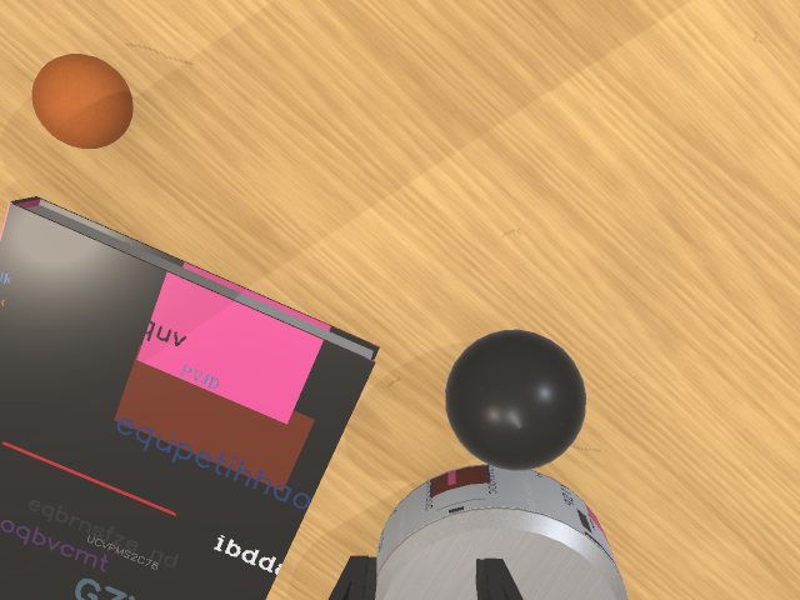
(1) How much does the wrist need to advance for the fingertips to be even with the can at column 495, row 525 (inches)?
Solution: 3.6in
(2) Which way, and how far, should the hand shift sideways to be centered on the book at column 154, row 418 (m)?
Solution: left 0.091m
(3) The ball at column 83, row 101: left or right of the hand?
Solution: left
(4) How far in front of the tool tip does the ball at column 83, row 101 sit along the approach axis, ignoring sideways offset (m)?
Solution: 0.103m
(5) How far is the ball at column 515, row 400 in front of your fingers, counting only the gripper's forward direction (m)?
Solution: 0.085m
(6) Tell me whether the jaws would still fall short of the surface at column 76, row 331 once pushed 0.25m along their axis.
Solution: no
